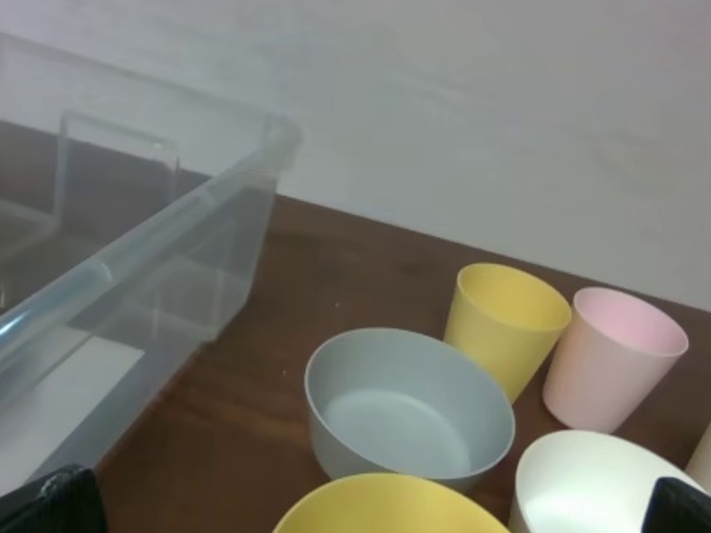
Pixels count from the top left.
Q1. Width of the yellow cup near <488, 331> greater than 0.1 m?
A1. nope

